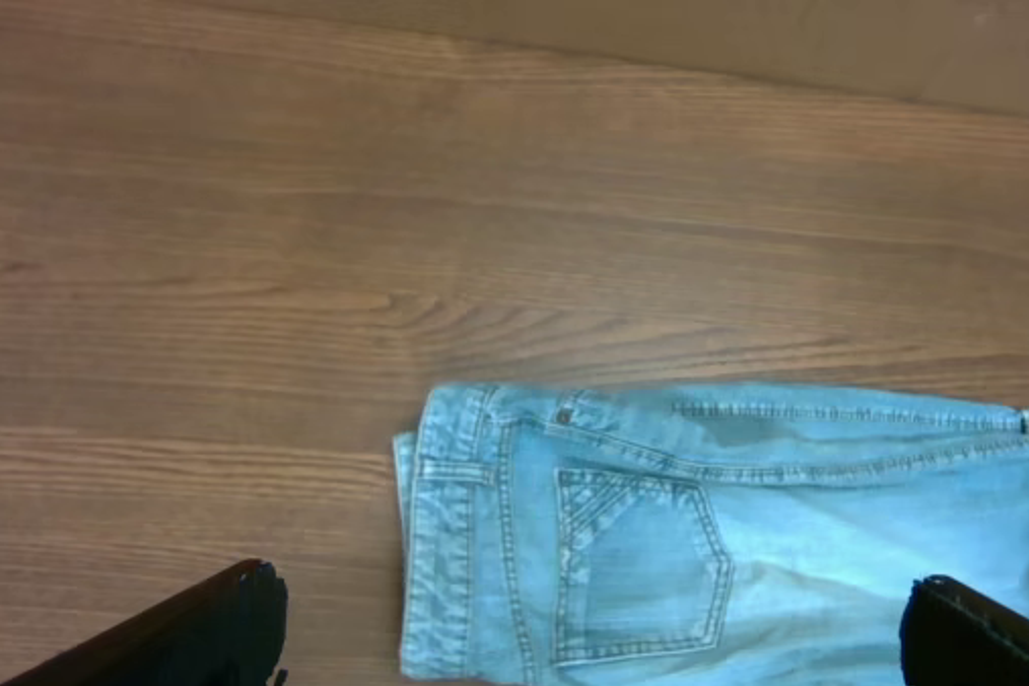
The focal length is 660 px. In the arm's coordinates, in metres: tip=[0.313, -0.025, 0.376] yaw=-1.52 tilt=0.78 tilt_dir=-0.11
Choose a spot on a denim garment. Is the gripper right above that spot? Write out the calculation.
Denim garment: at (674, 538)
Spot straight below the gripper: (508, 584)
Error right in the picture ~ 0.114 m
Error up in the picture ~ 0.031 m
Picture right, in the arm's axes = (cos(yaw), sin(yaw)) = (cos(-1.52), sin(-1.52)) = (0.051, -0.999)
Picture up, in the arm's axes = (-sin(yaw), cos(yaw)) = (0.999, 0.051)
Move = error right * picture right + error up * picture up = 0.114 * (0.051, -0.999) + 0.031 * (0.999, 0.051) = (0.037, -0.112) m
Goal = tip + move = (0.313, -0.025) + (0.037, -0.112) = (0.350, -0.137) m
Distance to move = sqrt(0.037**2 + (-0.112)**2) = 0.118 m
Lined up (within 0.02 m)? 0.118 >= 0.02, so no
